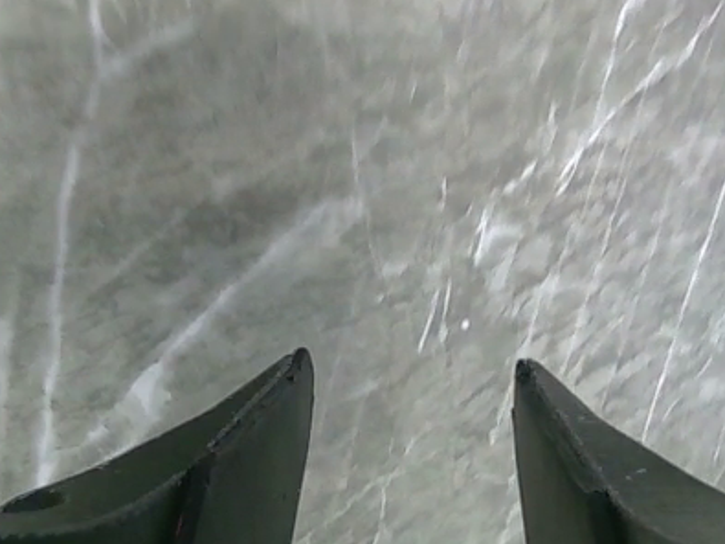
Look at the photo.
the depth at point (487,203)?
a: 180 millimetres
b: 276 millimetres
b

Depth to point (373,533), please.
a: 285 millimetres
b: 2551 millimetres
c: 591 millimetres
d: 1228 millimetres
a

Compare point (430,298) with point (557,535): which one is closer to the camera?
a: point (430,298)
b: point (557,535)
b

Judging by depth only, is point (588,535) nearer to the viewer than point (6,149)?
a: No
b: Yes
b

